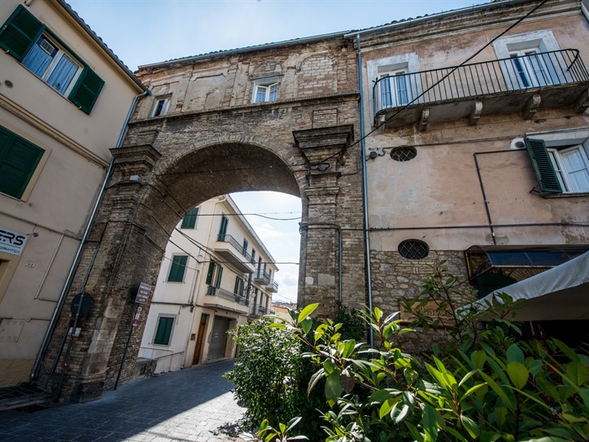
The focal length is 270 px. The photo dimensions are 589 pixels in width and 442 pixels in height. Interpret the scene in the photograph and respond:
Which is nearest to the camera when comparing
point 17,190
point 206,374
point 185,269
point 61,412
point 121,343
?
point 61,412

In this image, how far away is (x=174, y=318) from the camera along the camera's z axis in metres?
13.5

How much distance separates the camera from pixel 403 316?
532 cm

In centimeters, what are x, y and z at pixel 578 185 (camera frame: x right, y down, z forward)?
(619, -76, 602)

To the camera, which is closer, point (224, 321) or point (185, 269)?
point (185, 269)

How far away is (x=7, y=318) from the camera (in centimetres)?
589

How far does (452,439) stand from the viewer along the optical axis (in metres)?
1.50

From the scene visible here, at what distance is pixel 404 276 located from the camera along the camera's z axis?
18.9 feet

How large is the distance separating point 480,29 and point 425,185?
5280 millimetres

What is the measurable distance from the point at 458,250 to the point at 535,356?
4037 millimetres

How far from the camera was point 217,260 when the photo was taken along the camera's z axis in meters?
16.5

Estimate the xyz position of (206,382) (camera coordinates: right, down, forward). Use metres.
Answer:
(-3.09, 5.65, 9.51)

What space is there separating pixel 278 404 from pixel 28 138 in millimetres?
8053

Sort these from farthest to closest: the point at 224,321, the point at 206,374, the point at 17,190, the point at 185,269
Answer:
the point at 224,321 > the point at 185,269 > the point at 206,374 > the point at 17,190

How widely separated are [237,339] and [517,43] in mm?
10168

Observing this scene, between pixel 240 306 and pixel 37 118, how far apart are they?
1511cm

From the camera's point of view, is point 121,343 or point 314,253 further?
point 121,343

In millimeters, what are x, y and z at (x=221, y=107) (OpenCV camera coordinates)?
(-2387, -3722, 8918)

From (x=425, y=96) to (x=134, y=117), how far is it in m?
9.55

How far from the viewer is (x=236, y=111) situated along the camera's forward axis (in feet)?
28.2

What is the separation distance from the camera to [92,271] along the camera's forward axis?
7.07m

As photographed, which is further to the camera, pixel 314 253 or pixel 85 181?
pixel 85 181

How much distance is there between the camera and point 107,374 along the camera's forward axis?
23.3ft
